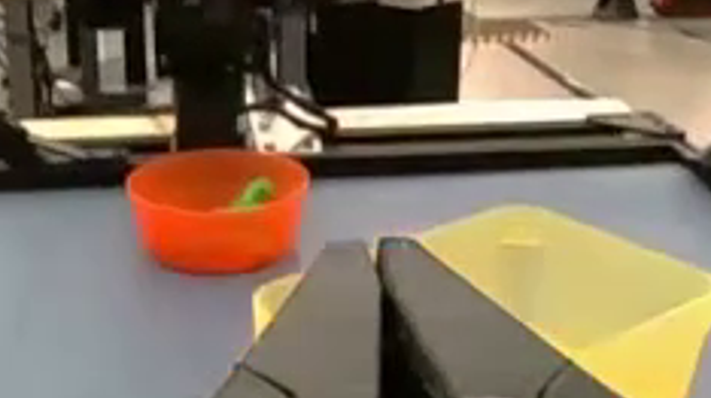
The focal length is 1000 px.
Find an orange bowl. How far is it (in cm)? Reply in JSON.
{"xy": [211, 241], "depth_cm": 59.9}
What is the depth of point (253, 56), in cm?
75.3
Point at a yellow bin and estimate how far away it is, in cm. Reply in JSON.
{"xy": [618, 302], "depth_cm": 48.5}
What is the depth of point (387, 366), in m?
0.085
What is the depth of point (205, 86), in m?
0.745
